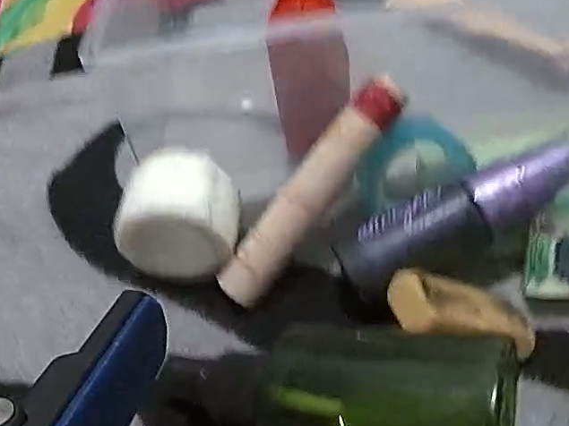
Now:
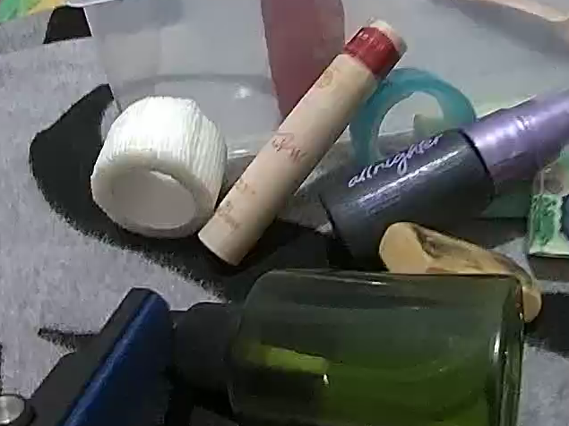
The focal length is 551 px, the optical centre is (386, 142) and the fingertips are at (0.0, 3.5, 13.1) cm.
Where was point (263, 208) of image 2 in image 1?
[278, 255]
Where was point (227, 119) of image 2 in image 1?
[238, 161]
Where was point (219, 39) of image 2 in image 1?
[227, 79]
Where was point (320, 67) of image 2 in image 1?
[327, 114]
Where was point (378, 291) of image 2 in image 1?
[387, 347]
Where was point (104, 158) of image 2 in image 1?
[127, 210]
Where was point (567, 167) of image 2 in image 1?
[562, 211]
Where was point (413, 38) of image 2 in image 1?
[415, 83]
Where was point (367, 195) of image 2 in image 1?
[375, 246]
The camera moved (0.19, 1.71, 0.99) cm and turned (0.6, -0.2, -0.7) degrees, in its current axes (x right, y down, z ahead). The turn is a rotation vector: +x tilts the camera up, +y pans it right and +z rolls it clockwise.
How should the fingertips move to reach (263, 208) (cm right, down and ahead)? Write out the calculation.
In image 1: (278, 255)
Lens distortion: small
Corrected for the turn = (278, 255) rotated by (-0.6, 0.2, 0.7) degrees = (278, 260)
Parallax in y = 260 - 208 = 52 px
Pixels from centre = 260 - 142 = 118 px
Depth = (focal length * move down - pixels from centre * move ahead) / parallax = (551 * 1.71 - 118 * 0.99) / 52 = (942.21 - 116.82) / 52 = 825.39 / 52 = 15.9 cm
Right of the camera = (x - centre x) * depth / focal length = (263 - 386) * 15.9 / 551 = -3.5 cm
Down from the camera = (y - centre y) * depth / focal length = (208 - 142) * 15.9 / 551 = 1.9 cm
From the fingertips = (right, down, depth) - fingertips = (-3.5, 1.9, 15.9) - (0.0, 3.5, 13.1) = (-3.5, -1.6, 2.8) cm
Is that point where the fingertips would close? no
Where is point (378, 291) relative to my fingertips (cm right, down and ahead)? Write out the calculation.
In image 1: (387, 347)
Lens distortion: too large to triangulate
Depth ~ 10.0 cm
Right of the camera = (x - centre x) * depth / focal length = (378 - 386) * 10.0 / 551 = -0.1 cm
Down from the camera = (y - centre y) * depth / focal length = (291 - 142) * 10.0 / 551 = 2.7 cm
From the fingertips = (right, down, depth) - fingertips = (-0.1, 2.7, 10.0) - (0.0, 3.5, 13.1) = (-0.1, -0.8, -3.1) cm
Is that point where the fingertips would close? maybe
